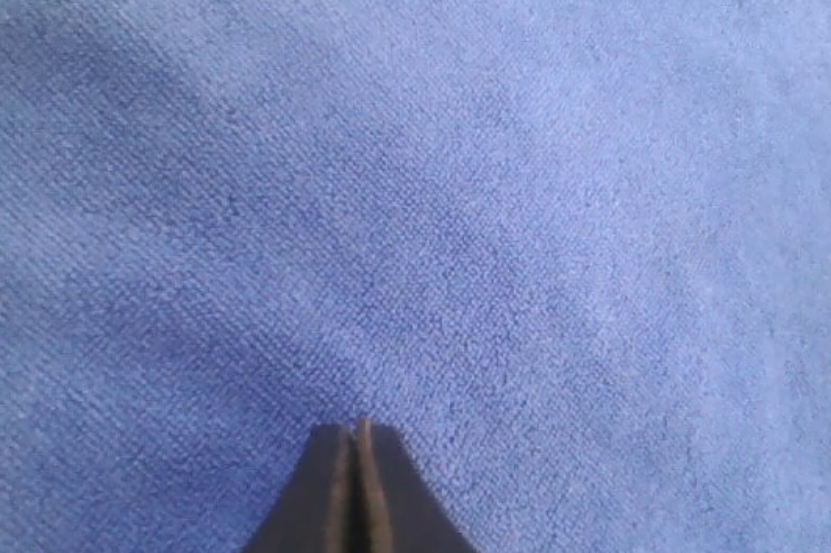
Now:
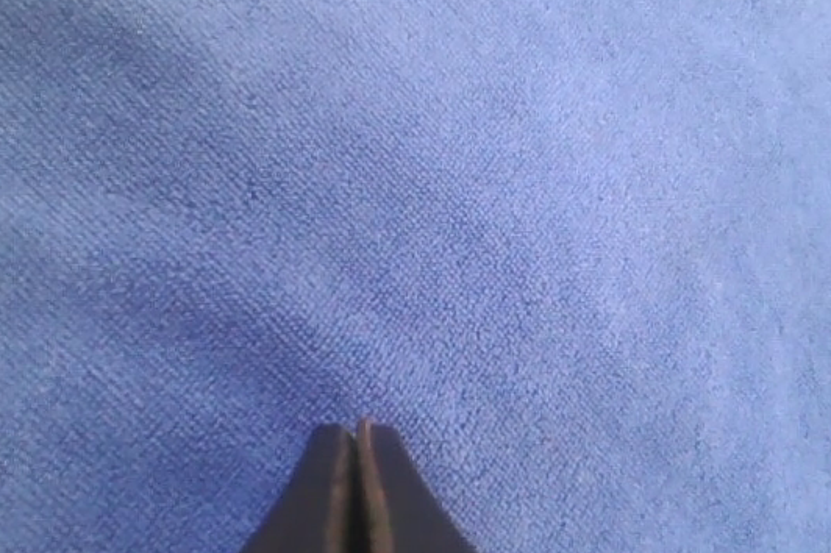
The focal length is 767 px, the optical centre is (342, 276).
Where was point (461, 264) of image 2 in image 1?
[447, 276]
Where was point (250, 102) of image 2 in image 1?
[230, 116]
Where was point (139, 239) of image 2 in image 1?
[118, 260]
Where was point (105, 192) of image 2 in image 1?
[82, 213]
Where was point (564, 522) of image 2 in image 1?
[555, 533]
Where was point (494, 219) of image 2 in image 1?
[480, 229]
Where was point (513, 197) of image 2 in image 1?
[499, 206]
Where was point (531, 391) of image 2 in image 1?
[520, 402]
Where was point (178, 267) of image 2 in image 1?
[159, 287]
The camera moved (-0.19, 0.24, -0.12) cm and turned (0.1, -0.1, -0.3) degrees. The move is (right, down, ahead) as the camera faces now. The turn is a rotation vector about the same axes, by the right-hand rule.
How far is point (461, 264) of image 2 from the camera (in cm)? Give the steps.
Match in image 1: (447, 276)
Lens distortion: small
With the camera's turn undone = (447, 276) rotated by (-0.1, 0.1, 0.3) degrees = (448, 278)
Disparity in y = 278 - 264 = 14 px
Pixels from centre = 278 - 276 = 2 px
Depth = (focal length × move down - pixels from centre × move ahead) / disparity = (767 × 0.24 - 2 × (-0.12)) / 14 = (184.08 - (-0.24)) / 14 = 184.32 / 14 = 13.2 cm
